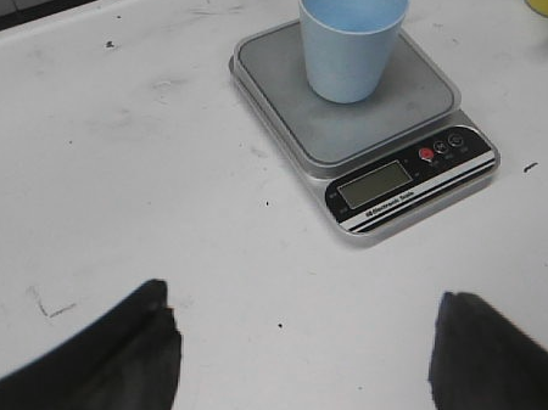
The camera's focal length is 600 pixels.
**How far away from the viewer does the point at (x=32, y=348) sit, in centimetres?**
39.6

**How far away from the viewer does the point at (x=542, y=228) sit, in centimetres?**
43.9

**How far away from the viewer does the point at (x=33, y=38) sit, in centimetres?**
54.4

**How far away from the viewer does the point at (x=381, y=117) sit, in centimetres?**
44.9

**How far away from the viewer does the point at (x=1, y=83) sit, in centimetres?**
51.6

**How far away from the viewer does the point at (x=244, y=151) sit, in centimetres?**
47.7

